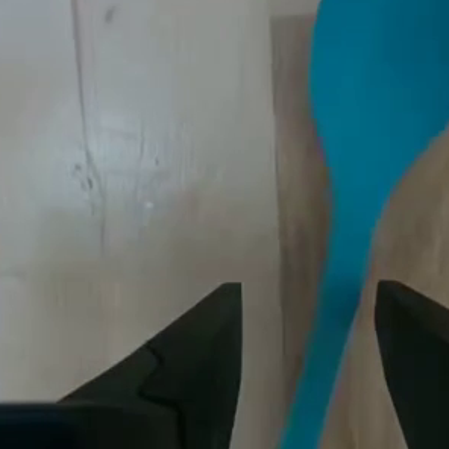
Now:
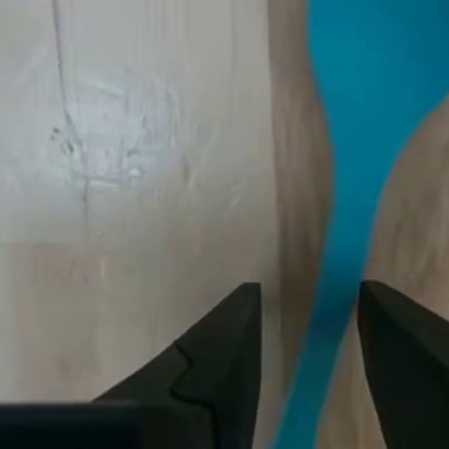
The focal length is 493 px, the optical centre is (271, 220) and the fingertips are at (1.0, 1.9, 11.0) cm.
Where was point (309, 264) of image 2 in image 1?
[310, 282]
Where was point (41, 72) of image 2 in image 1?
[65, 115]
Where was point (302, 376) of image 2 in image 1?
[306, 383]
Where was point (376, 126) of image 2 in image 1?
[372, 163]
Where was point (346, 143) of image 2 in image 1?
[344, 177]
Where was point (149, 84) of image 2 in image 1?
[162, 125]
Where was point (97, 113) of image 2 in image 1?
[115, 151]
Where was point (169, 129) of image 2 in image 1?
[179, 165]
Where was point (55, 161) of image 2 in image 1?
[75, 196]
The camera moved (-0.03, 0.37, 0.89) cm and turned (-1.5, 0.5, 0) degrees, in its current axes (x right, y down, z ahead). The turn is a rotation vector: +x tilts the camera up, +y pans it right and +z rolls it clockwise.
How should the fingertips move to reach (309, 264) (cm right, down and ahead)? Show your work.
In image 1: (310, 282)
Lens distortion: small
Without the rotation = (310, 282) rotated by (1.5, -0.5, 0) degrees = (306, 269)
Shift in y = 269 − 264 = 5 px, too small to triangulate
Depth by eye ≈ 11.1 cm
Right of the camera = (x − centre x) × depth ÷ focal length = (309 − 271) × 11.1 ÷ 493 = 0.9 cm
Down from the camera = (y − centre y) × depth ÷ focal length = (264 − 220) × 11.1 ÷ 493 = 1.0 cm
From the fingertips = (right, down, depth) − fingertips = (0.9, 1.0, 11.1) − (1.0, 1.9, 11.0) = (-0.1, -0.9, 0.1) cm
Would closing now pinch that exact spot? yes
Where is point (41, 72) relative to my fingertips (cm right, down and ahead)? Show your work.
In image 1: (65, 115)
Lens distortion: small
Without the rotation = (65, 115) rotated by (1.5, -0.5, 0) degrees = (59, 101)
Shift in y = 101 − 72 = 29 px
Pixels from centre = 101 − 220 = -119 px
Depth = (focal length × move down − pixels from centre × move ahead) ÷ shift = (493 × 0.37 − (-119) × 0.89) ÷ 29 = (182.41 − (-105.91)) ÷ 29 = 288.32 ÷ 29 = 9.9 cm
Right of the camera = (x − centre x) × depth ÷ focal length = (41 − 271) × 9.9 ÷ 493 = -4.6 cm
Down from the camera = (y − centre y) × depth ÷ focal length = (72 − 220) × 9.9 ÷ 493 = -3.0 cm
From the fingertips = (right, down, depth) − fingertips = (-4.6, -3.0, 9.9) − (1.0, 1.9, 11.0) = (-5.6, -4.9, -1.1) cm
Would closing now pinch that exact spot? no
